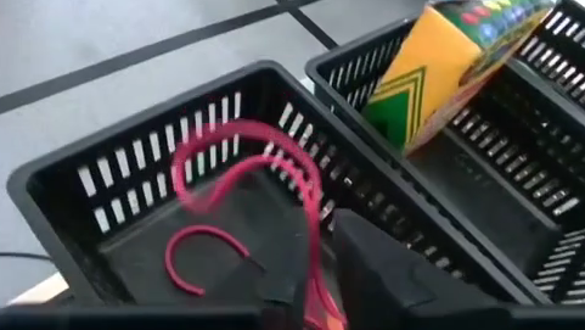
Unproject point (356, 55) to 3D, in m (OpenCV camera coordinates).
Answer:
(0.032, -0.055, 0.198)

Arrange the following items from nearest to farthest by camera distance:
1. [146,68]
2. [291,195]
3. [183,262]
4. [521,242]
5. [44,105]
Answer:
[183,262] < [291,195] < [521,242] < [44,105] < [146,68]

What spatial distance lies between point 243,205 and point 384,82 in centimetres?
8.6

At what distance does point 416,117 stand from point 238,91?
0.257 feet

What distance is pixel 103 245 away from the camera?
6.28 inches

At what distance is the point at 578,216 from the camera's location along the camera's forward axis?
21.7cm

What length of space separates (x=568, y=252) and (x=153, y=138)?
0.209 meters

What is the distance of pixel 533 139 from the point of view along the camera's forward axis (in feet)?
0.726

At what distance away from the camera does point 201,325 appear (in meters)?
0.035

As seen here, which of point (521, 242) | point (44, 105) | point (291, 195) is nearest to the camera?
point (291, 195)

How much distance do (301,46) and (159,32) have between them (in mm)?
612

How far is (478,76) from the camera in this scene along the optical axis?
0.570 feet

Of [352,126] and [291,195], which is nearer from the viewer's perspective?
[352,126]

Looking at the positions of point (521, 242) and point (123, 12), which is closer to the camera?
point (521, 242)

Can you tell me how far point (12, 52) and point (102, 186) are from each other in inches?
64.58

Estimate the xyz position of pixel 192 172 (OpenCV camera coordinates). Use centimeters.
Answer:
(-4.6, 0.3, 18.1)

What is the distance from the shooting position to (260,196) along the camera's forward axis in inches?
7.62

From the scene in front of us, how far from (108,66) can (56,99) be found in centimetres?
23.0

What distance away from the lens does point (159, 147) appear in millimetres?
155

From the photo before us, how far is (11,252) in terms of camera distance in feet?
3.388

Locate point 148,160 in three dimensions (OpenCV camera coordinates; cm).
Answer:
(-5.6, -0.2, 15.3)

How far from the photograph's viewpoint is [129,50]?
5.045ft

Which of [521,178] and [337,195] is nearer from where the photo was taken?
[337,195]
